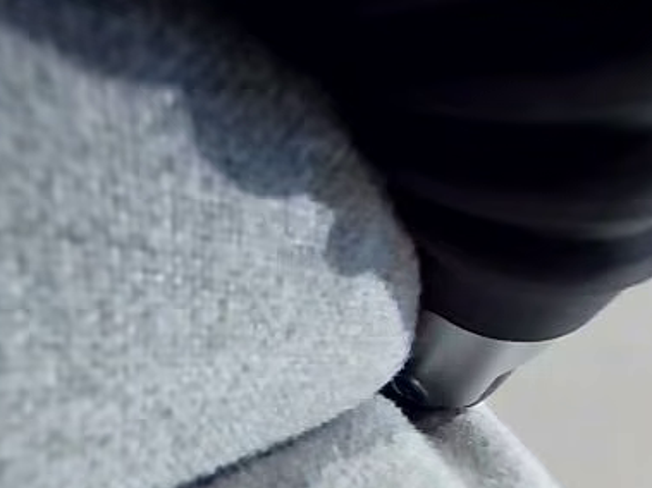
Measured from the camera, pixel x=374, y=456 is 7.5 centimeters away.
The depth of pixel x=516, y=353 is 8.7 centimeters.
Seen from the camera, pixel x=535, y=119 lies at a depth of 6.4 centimeters.
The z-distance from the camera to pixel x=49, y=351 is 4.9 centimeters.
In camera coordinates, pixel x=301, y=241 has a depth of 6.6 centimeters.
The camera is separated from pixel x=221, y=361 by 6.4 centimeters.
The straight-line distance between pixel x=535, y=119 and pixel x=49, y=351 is 5.9 centimeters.
